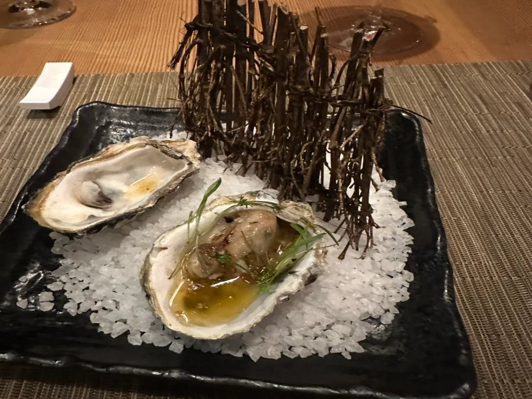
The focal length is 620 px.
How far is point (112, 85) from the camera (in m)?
0.447
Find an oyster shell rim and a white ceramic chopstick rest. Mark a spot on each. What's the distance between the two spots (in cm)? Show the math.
Oyster shell rim: pixel (279, 294), depth ≈ 26.2 cm
White ceramic chopstick rest: pixel (50, 86), depth ≈ 42.6 cm
Gap across the image ≈ 19.4 cm
Depth gap = 42.6 − 26.2 = 16.4 cm
Distance = √(gap across the image² + depth gap²) = √(19.4² + 16.4²) = 25.4 cm
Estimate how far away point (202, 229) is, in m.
0.292
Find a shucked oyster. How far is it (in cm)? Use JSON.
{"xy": [231, 265], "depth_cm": 27.6}
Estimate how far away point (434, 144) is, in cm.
39.3
